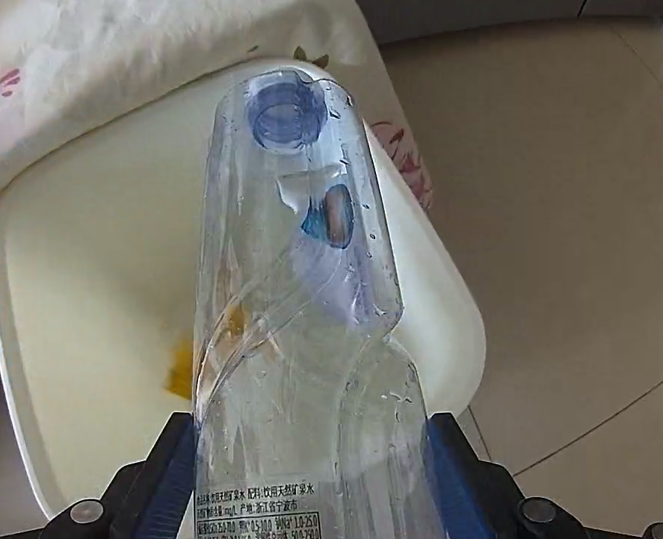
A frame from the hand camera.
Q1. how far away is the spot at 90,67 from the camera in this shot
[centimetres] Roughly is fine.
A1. Roughly 19 centimetres

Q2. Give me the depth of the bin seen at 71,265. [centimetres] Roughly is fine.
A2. Roughly 26 centimetres

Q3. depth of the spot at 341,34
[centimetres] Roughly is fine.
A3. Roughly 24 centimetres

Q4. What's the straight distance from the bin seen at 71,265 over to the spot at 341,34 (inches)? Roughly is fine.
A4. Roughly 8 inches

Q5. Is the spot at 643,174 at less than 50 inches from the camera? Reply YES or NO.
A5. YES

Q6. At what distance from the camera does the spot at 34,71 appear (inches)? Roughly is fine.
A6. Roughly 8 inches

